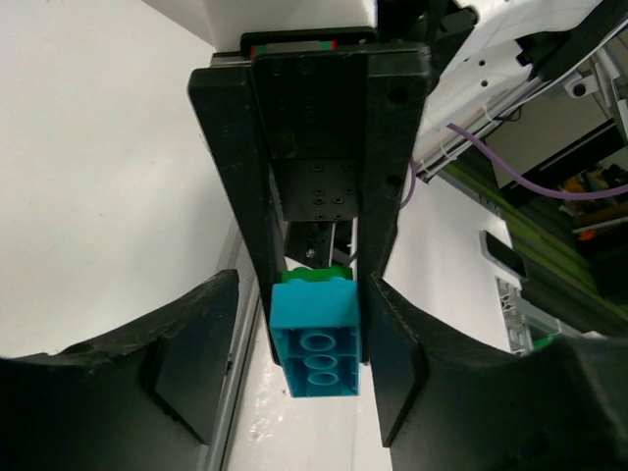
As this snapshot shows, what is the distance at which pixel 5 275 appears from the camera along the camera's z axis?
336 millimetres

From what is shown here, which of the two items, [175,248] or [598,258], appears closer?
[175,248]

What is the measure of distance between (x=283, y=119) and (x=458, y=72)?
352 mm

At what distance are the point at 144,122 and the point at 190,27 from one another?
268mm

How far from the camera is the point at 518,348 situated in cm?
74.6

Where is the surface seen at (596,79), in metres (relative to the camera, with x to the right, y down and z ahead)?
(0.534, -0.302, 0.722)

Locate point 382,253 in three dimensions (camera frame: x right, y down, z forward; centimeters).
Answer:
(2.8, 0.6, 15.7)

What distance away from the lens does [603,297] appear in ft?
12.38

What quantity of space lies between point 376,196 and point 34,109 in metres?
0.45

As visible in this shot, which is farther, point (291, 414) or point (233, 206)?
point (291, 414)

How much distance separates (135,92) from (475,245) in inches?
28.00

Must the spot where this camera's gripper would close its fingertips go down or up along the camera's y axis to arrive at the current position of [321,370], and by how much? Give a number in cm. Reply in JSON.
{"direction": "down", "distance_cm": 4.1}

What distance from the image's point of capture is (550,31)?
38.2cm

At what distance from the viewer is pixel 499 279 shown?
32.83 inches

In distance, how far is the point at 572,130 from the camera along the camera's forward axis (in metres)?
3.17

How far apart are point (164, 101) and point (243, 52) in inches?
18.11

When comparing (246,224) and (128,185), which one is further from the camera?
(128,185)

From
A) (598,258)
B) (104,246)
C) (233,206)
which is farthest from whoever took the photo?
(598,258)

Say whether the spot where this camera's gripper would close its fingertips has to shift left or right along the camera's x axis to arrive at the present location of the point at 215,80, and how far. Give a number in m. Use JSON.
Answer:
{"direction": "left", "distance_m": 0.027}

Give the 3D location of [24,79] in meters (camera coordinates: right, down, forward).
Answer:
(-0.333, -0.182, 0.437)

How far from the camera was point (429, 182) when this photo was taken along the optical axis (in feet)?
2.83

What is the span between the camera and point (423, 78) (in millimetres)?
124

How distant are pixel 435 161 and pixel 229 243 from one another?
52.0 cm

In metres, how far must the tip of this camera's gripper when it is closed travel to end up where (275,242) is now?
0.02

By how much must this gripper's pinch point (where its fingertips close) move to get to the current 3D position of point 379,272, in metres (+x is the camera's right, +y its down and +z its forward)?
(0.033, -0.003, 0.012)

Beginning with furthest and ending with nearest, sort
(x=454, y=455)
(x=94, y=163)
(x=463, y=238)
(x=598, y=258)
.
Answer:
(x=598, y=258) → (x=463, y=238) → (x=94, y=163) → (x=454, y=455)

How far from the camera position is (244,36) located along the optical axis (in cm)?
13.4
